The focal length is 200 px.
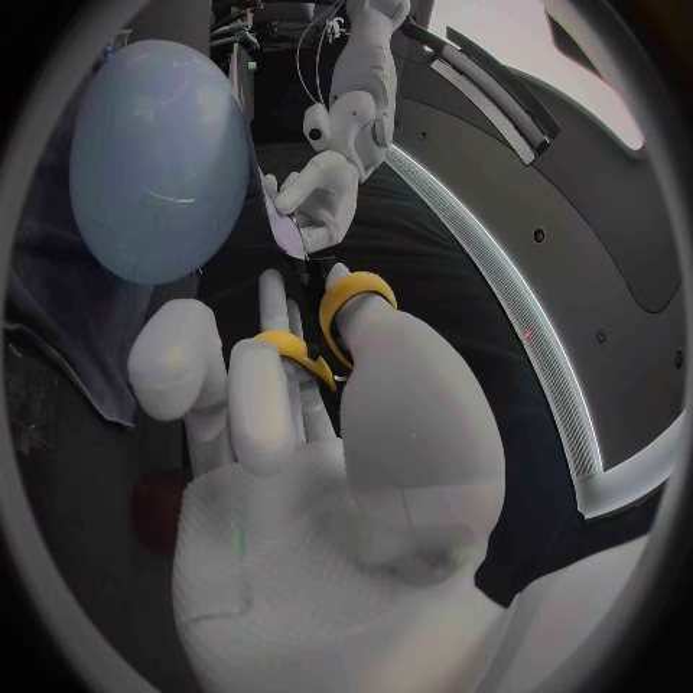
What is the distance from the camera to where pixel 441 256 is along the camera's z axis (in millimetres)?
1220

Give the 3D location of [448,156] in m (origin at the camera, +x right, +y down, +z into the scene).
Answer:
(0.915, -1.305, 1.216)

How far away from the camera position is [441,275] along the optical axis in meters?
1.128

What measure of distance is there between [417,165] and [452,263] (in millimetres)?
990

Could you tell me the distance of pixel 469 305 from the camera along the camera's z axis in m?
1.069

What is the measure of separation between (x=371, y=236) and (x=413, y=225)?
0.435m

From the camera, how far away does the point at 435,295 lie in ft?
3.388

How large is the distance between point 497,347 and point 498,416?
0.379 metres

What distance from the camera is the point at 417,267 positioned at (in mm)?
1103

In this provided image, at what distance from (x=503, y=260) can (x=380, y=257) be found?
0.952 meters

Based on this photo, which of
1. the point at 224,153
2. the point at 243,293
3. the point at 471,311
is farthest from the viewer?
the point at 471,311

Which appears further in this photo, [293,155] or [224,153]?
[293,155]

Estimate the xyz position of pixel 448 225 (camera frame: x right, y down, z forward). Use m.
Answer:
(0.927, -0.841, 1.422)

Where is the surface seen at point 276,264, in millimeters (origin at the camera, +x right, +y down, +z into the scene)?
(-309, -312, 867)

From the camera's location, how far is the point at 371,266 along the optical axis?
3.339 ft

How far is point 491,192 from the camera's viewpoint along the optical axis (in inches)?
39.31

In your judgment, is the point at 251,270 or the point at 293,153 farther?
the point at 293,153

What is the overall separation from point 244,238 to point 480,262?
1.644 metres

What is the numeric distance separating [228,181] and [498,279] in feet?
5.398

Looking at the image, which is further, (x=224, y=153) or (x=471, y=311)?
(x=471, y=311)

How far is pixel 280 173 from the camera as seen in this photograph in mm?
1387

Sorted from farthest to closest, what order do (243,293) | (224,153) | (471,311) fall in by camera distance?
(471,311)
(243,293)
(224,153)

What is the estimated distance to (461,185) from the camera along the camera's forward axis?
1205mm
